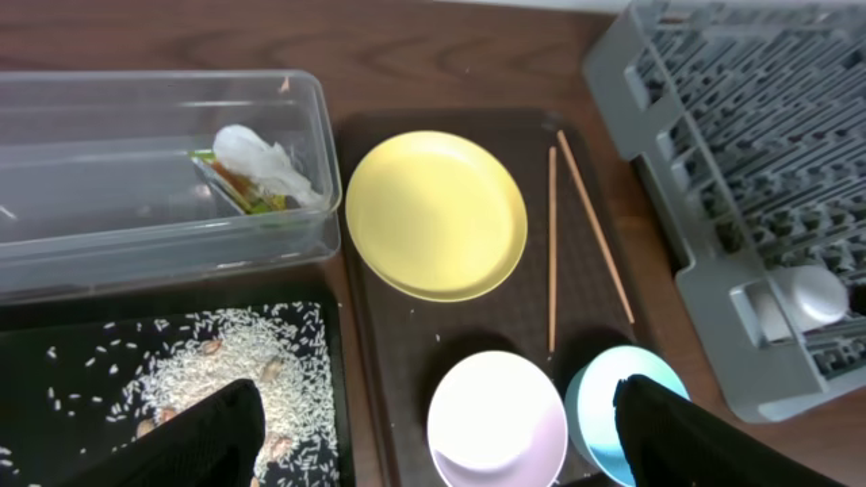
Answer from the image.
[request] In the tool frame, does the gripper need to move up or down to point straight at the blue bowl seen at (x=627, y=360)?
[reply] down
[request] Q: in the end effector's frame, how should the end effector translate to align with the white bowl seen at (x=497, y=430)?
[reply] 0.054 meters to the right / 0.248 meters down
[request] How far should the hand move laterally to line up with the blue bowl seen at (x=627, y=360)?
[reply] 0.181 meters to the right
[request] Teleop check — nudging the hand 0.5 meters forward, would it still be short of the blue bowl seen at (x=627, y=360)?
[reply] no
